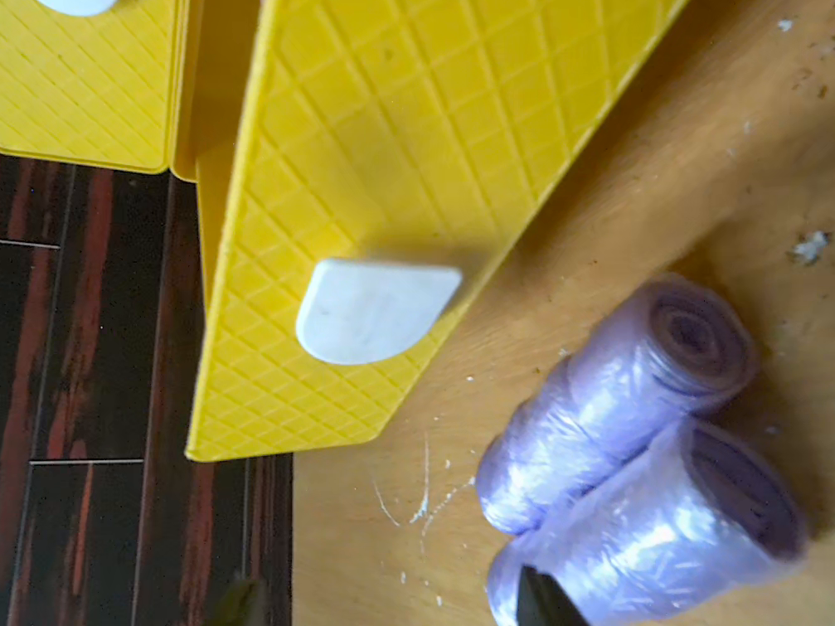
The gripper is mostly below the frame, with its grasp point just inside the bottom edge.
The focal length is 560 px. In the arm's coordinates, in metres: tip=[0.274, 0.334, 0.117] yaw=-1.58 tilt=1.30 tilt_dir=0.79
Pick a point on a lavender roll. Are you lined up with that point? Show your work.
Lavender roll: pixel (655, 539)
Where the gripper would land if lowered straight down: (739, 575)
Error right in the picture ≈ -0.015 m
Error up in the picture ≈ 0.006 m
Picture right, in the arm's axes = (cos(yaw), sin(yaw)) = (cos(-1.58), sin(-1.58)) = (-0.009, -1.000)
Picture up, in the arm's axes = (-sin(yaw), cos(yaw)) = (1.000, -0.009)
Move = error right × picture right + error up × picture up = -0.015 × (-0.009, -1.000) + 0.006 × (1.000, -0.009) = (0.006, 0.015) m
New position = tip + move = (0.274, 0.334) + (0.006, 0.015) = (0.280, 0.349) m
Length of the move = √(0.006² + 0.015²) = 0.016 m
Lined up (within 0.02 m)? 0.016 < 0.02, so yes
